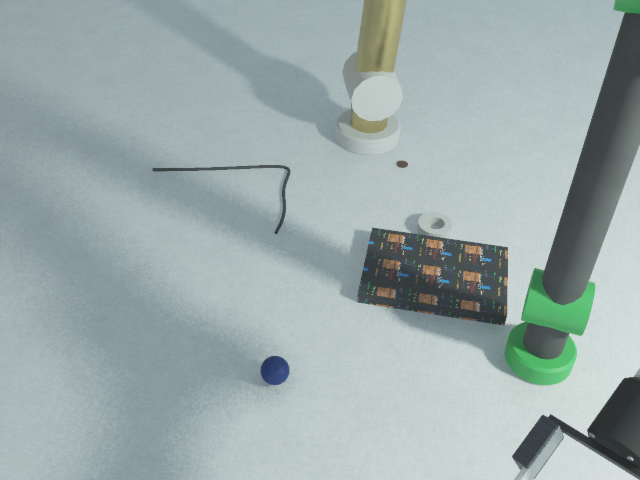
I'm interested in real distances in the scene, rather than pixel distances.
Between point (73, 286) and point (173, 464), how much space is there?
1.196 feet

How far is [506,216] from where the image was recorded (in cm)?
132.1

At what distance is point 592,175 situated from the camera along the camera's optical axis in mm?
837

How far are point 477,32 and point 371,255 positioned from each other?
0.877 metres

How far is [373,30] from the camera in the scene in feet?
4.280

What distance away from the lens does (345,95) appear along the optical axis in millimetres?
1606

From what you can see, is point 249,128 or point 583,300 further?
point 249,128

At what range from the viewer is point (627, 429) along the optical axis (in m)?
0.602

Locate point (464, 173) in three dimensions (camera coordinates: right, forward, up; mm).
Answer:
(269, 1411, 124)

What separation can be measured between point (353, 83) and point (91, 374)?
681mm

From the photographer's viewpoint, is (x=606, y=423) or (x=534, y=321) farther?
(x=534, y=321)

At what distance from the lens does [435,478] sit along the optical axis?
94.0cm

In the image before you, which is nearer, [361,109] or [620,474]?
[620,474]

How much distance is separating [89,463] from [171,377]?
158 millimetres

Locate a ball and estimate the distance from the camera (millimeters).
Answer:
[275,370], 1014 millimeters

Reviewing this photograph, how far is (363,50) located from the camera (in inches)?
52.72

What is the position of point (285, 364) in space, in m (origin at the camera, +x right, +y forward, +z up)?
(-0.047, 1.024, -0.168)

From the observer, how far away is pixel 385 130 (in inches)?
57.03
